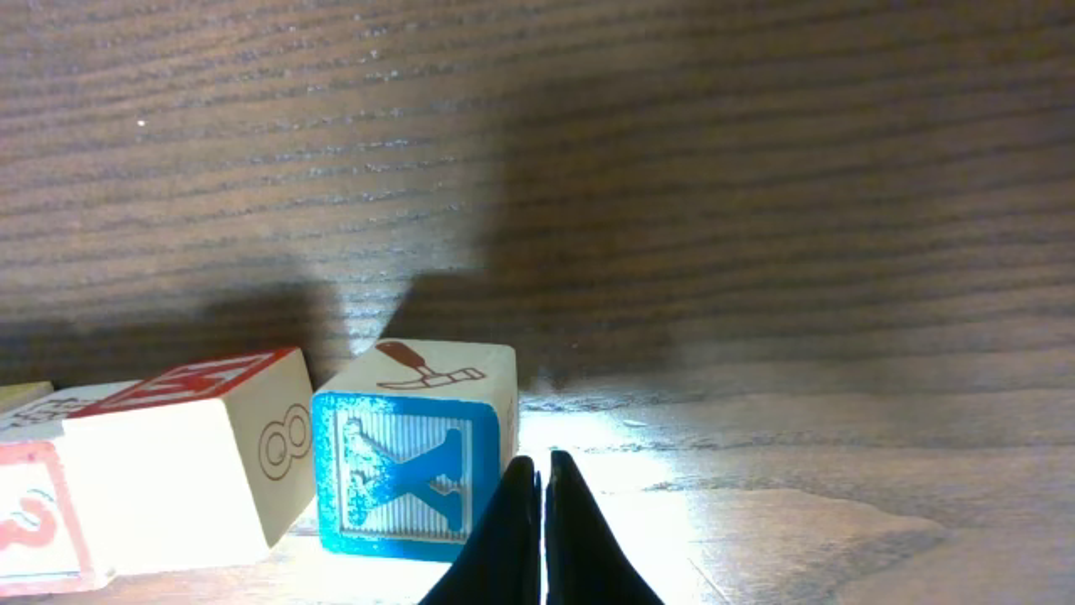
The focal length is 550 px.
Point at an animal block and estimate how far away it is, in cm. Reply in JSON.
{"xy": [415, 410], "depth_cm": 8.6}
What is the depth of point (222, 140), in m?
0.109
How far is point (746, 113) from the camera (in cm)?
10.0
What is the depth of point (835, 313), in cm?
10.7
